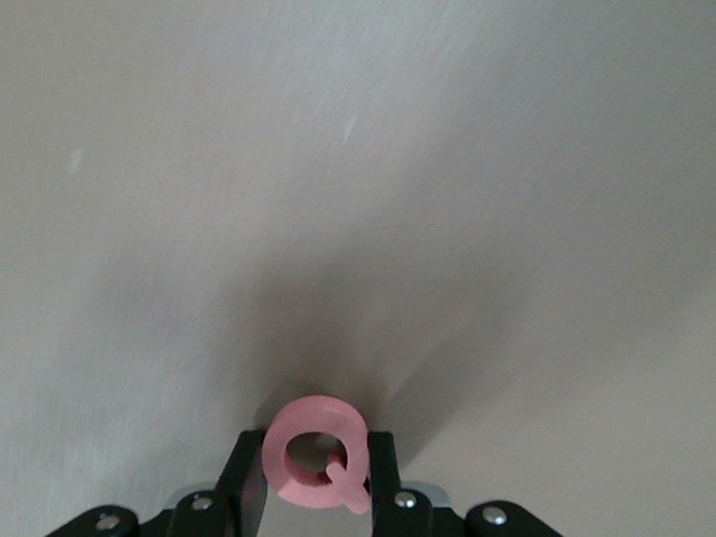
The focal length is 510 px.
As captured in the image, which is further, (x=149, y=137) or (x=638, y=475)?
(x=638, y=475)

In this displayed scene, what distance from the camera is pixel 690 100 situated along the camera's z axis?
0.491 ft

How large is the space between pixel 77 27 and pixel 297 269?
92 millimetres

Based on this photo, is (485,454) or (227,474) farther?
(485,454)

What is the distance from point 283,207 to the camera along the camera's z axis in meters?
0.150

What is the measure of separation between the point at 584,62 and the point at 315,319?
0.108 metres

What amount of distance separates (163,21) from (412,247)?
0.095m

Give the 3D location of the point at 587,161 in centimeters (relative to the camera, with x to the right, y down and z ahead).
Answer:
(6.8, -3.2, 15.1)

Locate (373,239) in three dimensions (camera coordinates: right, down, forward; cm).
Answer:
(0.4, -0.9, 15.3)

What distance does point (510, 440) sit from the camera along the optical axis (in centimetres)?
16.4

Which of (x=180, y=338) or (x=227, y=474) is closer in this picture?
(x=227, y=474)

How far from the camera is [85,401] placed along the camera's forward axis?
6.22 inches

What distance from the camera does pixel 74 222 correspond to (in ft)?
0.489

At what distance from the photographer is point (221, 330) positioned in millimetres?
156

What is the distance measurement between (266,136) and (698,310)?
0.143 meters

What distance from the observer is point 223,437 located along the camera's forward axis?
0.161m

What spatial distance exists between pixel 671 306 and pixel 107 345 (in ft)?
0.574

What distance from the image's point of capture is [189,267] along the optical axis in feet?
0.500

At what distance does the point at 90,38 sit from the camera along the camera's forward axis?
14.1cm

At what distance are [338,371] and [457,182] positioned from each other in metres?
0.068

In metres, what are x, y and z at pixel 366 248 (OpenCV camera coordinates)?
(0.003, -0.006, 0.153)
